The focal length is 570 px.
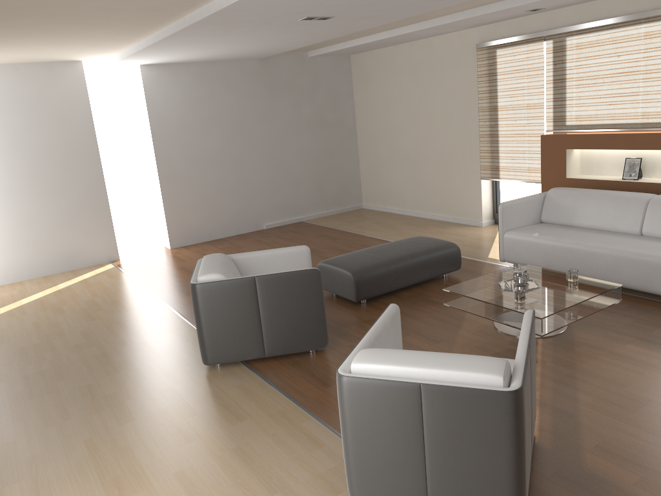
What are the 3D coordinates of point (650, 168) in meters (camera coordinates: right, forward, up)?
(3.22, 5.77, 0.80)

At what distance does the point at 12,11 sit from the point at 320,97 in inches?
218

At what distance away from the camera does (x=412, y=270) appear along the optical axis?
5.28 metres

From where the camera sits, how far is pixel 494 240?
687 cm

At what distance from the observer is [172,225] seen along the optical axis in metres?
8.10

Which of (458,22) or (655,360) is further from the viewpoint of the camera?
(458,22)

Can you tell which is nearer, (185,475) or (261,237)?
(185,475)

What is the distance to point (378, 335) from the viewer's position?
9.20 ft

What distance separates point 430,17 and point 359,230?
299cm

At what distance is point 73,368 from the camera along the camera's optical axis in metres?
4.36

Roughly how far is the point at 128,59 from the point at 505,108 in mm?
4561

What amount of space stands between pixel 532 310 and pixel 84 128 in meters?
6.33

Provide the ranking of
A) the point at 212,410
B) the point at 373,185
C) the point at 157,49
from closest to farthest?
the point at 212,410, the point at 157,49, the point at 373,185

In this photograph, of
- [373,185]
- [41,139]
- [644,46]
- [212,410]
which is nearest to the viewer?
[212,410]

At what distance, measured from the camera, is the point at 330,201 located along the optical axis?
9476mm

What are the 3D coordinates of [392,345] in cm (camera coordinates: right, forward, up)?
(33, 302, -51)

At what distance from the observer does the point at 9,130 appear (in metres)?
6.84

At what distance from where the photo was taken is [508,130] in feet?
22.7

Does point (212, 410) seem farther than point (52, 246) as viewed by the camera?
No

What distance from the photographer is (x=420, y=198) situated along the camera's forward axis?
8.57m

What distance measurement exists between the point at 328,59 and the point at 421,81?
1.79 m

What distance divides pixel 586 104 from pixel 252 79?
182 inches

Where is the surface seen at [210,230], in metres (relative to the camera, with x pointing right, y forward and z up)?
(-1.76, 8.42, 0.25)
